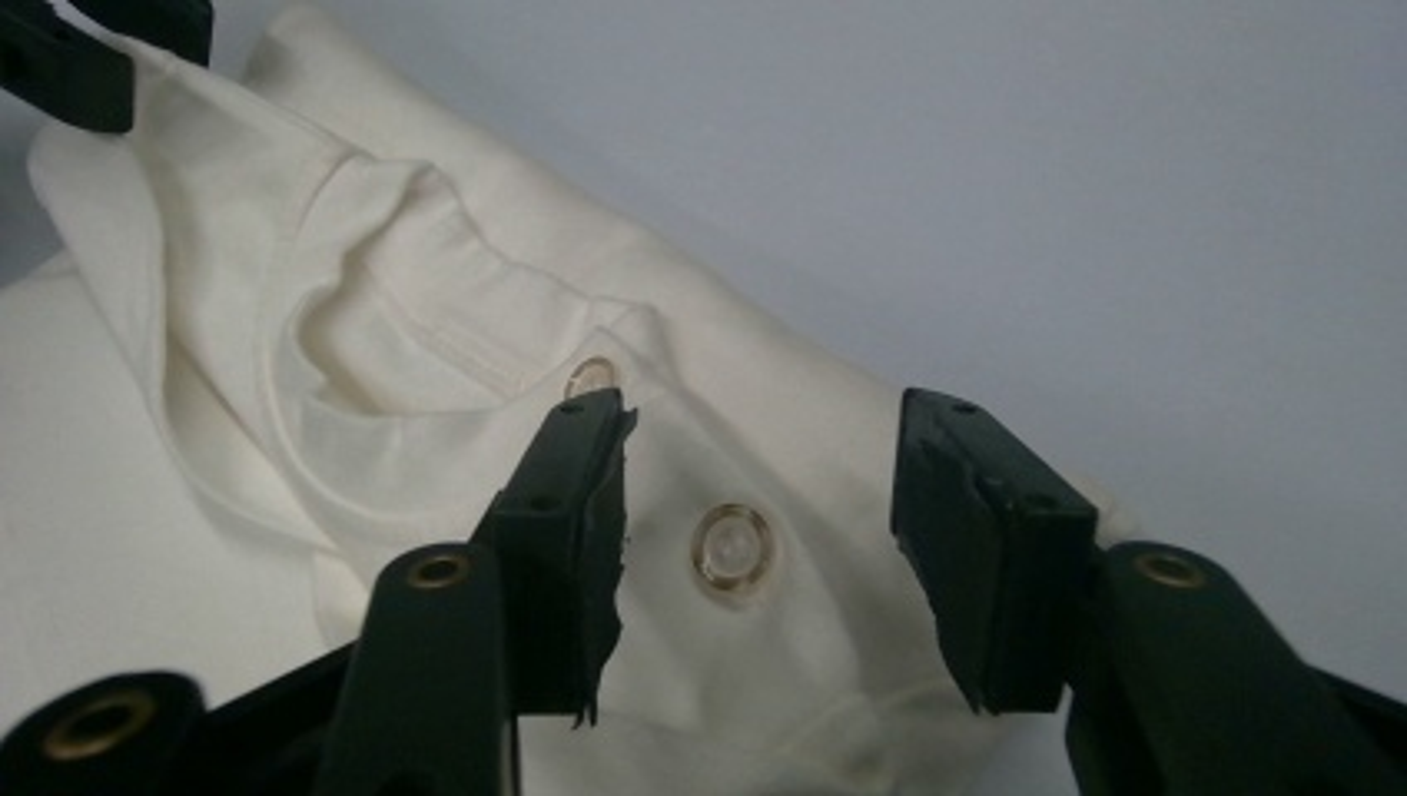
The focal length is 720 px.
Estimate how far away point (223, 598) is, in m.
0.158
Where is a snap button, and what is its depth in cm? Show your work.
Location: (735, 548)
Opposite edges: (731, 505), (731, 592)
Size in pixels = 592 - 505 = 87 px
Physical size ≈ 1.4 cm
Depth = focal length · physical size / size in pixels = 720 · 1.4 / 87 = 11.6 cm
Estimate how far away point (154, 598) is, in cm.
16.1
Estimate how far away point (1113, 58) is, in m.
0.181
